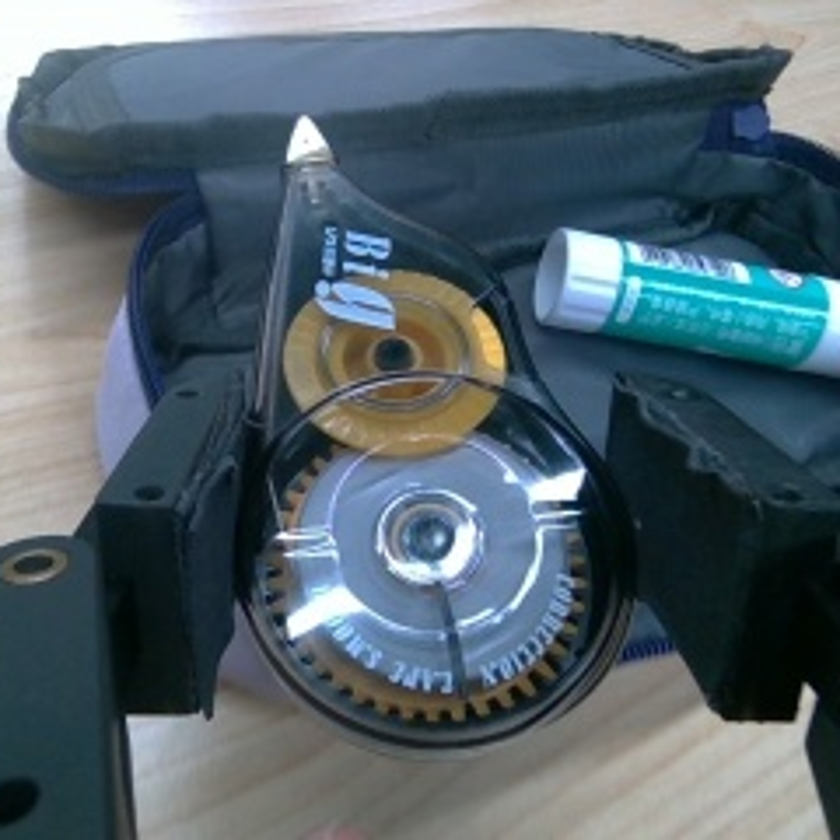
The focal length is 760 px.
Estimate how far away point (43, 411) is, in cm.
17.7
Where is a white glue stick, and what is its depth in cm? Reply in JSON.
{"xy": [628, 288], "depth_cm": 18.9}
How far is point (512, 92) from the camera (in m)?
0.191
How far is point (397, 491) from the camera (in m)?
0.091
